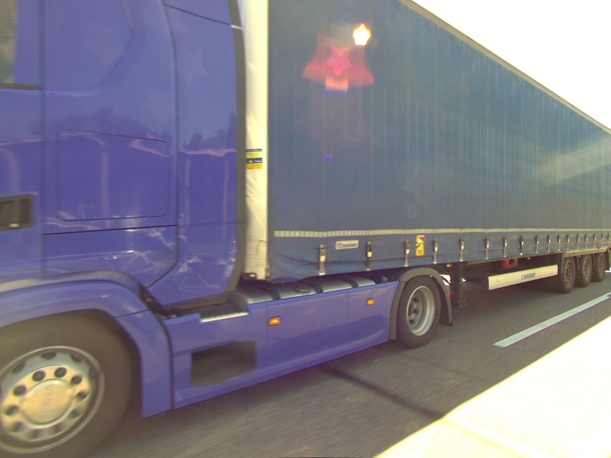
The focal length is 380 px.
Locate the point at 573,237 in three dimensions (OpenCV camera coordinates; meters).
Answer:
(5.74, 0.17, 7.90)

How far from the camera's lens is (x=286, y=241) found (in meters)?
3.32

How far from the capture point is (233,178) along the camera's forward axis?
3032mm

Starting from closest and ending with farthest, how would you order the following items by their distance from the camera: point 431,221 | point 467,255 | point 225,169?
point 225,169, point 431,221, point 467,255

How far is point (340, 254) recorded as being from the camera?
12.1ft

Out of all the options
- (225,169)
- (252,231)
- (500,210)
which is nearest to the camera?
(225,169)

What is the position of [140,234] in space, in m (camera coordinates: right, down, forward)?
(-1.11, 0.03, 2.60)

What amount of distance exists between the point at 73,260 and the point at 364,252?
2.51 m

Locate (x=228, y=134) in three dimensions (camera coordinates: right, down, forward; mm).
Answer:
(-601, -717, 2993)

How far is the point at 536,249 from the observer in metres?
6.71

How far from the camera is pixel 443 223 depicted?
189 inches

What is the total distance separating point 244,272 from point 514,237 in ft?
14.4

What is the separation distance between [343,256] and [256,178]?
1.16 metres

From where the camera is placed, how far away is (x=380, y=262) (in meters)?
4.07

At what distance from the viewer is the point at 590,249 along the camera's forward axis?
872cm

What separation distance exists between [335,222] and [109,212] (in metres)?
1.92

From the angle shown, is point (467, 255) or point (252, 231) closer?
point (252, 231)

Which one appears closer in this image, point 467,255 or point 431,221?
point 431,221

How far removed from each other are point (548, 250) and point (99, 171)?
7.68m

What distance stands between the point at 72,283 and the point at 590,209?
10.3m

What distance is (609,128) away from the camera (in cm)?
961

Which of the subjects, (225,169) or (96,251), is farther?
(225,169)

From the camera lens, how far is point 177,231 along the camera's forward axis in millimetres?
2746
